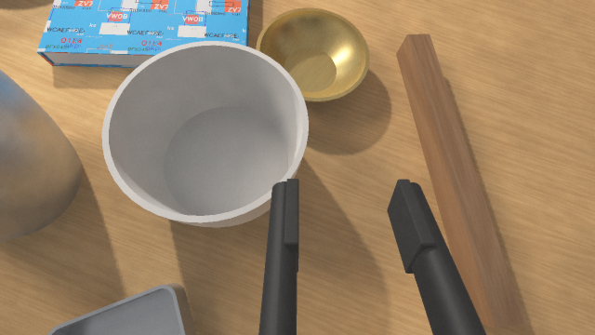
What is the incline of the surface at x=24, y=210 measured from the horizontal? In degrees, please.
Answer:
79 degrees
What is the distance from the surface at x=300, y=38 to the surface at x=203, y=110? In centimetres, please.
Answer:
11 centimeters
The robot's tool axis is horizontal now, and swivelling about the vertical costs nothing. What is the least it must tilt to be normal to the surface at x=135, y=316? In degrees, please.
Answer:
90 degrees
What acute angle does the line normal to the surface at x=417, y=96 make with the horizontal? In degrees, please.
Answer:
0 degrees
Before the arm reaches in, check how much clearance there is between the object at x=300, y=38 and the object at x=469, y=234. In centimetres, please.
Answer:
4 centimeters
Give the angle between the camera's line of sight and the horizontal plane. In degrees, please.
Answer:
71 degrees
